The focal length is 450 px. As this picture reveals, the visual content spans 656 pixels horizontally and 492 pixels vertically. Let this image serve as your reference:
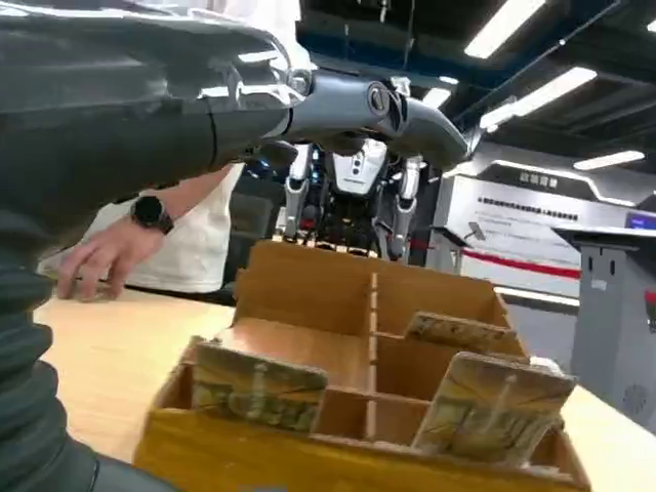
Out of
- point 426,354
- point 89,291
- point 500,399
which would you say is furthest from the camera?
point 89,291

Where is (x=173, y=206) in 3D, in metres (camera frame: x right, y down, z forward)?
(-0.232, -0.060, 0.681)

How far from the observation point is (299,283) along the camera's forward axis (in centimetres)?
33.9

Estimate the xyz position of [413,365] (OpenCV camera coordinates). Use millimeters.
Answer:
(52, 73, 270)

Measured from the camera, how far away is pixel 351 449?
0.635 ft

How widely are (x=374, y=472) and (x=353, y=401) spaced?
3.7 centimetres

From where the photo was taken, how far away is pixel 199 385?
183 millimetres

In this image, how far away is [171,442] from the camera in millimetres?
191

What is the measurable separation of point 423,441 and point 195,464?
101 mm

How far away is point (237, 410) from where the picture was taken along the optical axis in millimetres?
188

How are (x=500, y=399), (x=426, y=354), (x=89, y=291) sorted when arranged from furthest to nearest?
(x=89, y=291) > (x=426, y=354) > (x=500, y=399)

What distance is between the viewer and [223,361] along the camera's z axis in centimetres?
17.5

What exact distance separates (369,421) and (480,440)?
0.05 meters

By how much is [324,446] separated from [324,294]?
6.13 inches

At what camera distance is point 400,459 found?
0.20 m

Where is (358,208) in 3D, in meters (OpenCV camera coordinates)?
(0.150, -0.184, 2.198)

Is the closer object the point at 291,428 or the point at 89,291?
the point at 291,428

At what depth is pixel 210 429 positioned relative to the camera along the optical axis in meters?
0.19

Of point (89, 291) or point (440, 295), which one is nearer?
point (440, 295)

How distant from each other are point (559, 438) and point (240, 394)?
0.528 ft

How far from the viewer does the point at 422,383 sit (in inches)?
10.69

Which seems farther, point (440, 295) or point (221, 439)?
point (440, 295)

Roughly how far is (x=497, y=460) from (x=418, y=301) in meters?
0.15
